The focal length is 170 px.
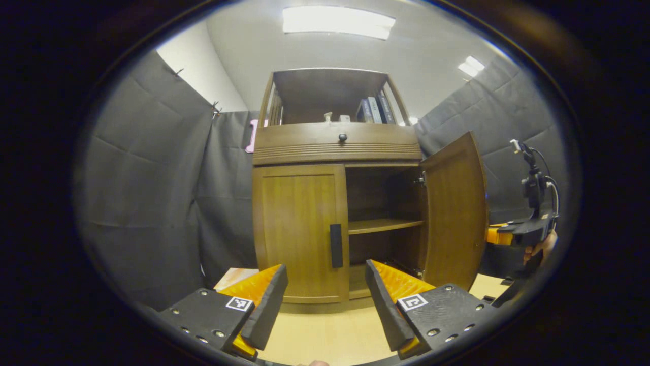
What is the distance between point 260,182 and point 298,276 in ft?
1.15

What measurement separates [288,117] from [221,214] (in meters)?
0.86

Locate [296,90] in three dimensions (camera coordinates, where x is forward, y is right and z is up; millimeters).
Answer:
(807, -164, 651)

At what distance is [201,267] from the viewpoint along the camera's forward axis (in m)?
0.72

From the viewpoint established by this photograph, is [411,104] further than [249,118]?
Yes

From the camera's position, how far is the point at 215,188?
931 millimetres

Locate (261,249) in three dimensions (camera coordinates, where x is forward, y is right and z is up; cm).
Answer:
(43.1, -19.0, -21.7)

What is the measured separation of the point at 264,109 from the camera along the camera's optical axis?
57.4 centimetres

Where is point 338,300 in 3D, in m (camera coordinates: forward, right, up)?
(0.436, 0.052, -0.454)

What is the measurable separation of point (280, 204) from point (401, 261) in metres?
0.66

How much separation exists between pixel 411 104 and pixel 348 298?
2145 millimetres

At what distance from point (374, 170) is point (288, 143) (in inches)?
13.08

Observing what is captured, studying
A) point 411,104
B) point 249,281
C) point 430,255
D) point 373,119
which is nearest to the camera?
point 249,281

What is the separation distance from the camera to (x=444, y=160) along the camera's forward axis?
0.35 metres

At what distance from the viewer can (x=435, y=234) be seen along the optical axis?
406mm

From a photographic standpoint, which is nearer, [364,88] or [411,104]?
[364,88]

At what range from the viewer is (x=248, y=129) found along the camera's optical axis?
1.17 metres

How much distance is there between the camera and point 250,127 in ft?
3.88

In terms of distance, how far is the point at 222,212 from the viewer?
36.09 inches

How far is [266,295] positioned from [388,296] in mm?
84

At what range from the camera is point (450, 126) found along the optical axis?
96.2 centimetres

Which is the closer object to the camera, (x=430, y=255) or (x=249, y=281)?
(x=249, y=281)

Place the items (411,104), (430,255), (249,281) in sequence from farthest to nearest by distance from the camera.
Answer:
(411,104), (430,255), (249,281)
